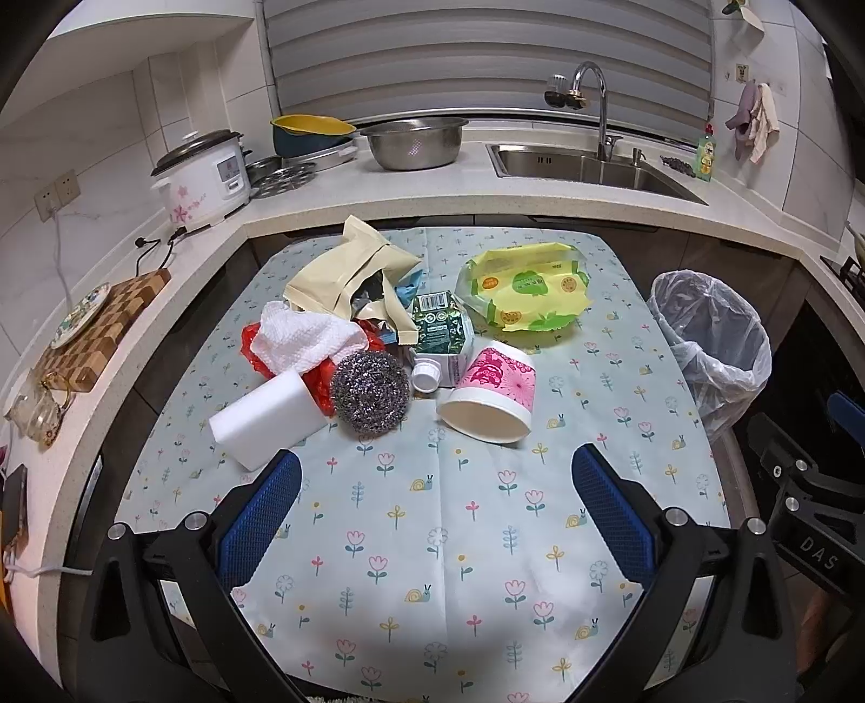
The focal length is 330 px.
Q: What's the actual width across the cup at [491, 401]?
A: Looks like 0.068 m.
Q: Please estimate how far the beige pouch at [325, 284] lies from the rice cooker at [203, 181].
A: Roughly 0.575 m in a straight line.
